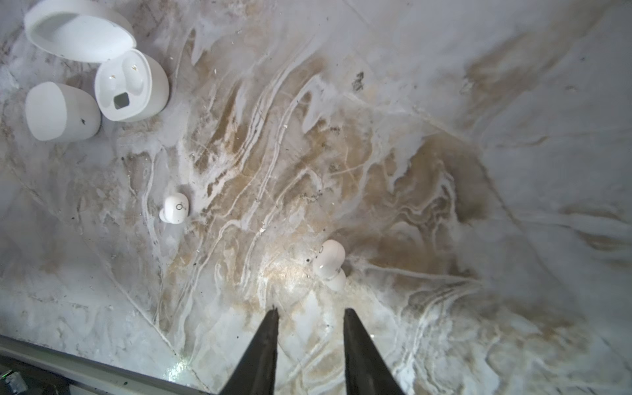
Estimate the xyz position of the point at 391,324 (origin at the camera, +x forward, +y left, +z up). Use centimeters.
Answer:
(12.8, -4.7, -7.0)

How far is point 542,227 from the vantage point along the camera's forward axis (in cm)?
10.0

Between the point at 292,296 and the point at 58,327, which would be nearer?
the point at 292,296

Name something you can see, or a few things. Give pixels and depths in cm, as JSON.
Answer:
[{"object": "table", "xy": [444, 136], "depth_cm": 10.8}]

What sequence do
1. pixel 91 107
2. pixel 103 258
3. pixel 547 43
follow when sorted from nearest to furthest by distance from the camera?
pixel 547 43, pixel 91 107, pixel 103 258

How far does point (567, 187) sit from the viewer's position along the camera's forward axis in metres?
0.095

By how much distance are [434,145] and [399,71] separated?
0.039m

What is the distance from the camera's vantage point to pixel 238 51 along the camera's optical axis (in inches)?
5.52

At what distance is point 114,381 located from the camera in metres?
0.235

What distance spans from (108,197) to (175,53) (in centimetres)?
13.7

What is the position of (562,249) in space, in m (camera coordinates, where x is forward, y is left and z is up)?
(0.098, -0.112, -0.023)

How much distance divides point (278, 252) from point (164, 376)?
17.6 cm

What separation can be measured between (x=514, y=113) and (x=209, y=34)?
177 millimetres

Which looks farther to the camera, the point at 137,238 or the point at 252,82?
the point at 137,238

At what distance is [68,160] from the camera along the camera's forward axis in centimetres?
21.5

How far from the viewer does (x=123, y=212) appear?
0.196 m

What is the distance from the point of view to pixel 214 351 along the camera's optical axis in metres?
0.178

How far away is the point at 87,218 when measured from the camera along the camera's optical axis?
0.706 feet
